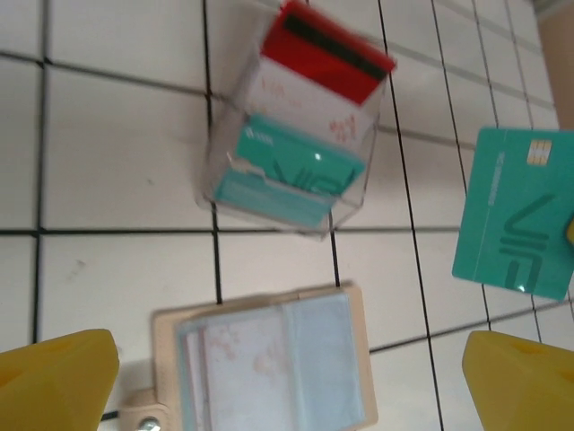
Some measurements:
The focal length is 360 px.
Between point column 560, row 208 and the red card near column 327, row 49, the one that lies farther from the camera is the red card near column 327, row 49.
The red card near column 327, row 49 lies at a distance from point column 382, row 196 of about 14.5cm.
Looking through the camera, point column 437, row 183 is about 37.4cm away.
The estimated distance from point column 560, row 208 to point column 539, row 61 is 56.0cm.
Between point column 382, row 196 and point column 234, row 98, the greater distance from the camera belongs to point column 382, row 196.
From point column 415, row 222 to point column 234, row 98 it is 21.1cm.
The photo places point column 415, row 222 at a depth of 34.4cm.
